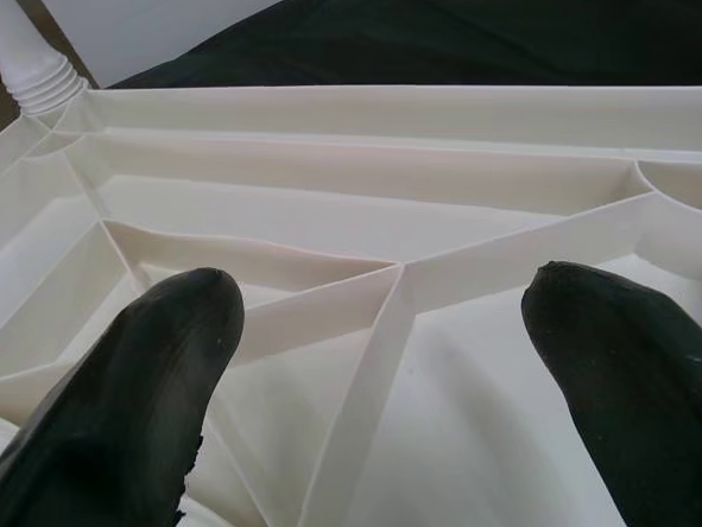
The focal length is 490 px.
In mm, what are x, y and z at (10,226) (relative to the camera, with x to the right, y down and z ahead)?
(-191, -21, 265)

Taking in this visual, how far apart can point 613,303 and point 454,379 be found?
0.10m

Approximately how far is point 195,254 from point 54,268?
6.5cm

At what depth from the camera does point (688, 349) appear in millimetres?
64

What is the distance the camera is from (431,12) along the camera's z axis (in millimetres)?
385

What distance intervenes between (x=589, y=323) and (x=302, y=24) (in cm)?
40.7

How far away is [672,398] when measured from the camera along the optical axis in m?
0.06

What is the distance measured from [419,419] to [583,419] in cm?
7.9

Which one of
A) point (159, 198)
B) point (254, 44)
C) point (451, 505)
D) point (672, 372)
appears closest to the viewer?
point (672, 372)

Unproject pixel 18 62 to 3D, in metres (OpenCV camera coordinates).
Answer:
(-0.202, -0.123, 0.288)

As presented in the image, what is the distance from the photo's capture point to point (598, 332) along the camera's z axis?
7.8cm

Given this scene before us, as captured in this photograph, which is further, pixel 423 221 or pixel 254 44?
pixel 254 44

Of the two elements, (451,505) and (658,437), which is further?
(451,505)

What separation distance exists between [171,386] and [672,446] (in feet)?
0.23

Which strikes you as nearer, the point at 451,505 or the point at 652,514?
the point at 652,514

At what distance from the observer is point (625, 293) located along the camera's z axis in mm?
74

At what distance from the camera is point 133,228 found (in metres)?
0.23

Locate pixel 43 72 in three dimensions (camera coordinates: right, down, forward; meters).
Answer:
(-0.189, -0.117, 0.291)

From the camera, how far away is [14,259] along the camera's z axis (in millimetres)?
253

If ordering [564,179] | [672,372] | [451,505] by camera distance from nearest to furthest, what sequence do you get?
[672,372] < [451,505] < [564,179]

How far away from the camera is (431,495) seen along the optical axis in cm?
14.1

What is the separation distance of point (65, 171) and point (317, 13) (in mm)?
255

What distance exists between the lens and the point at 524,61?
31.7 centimetres
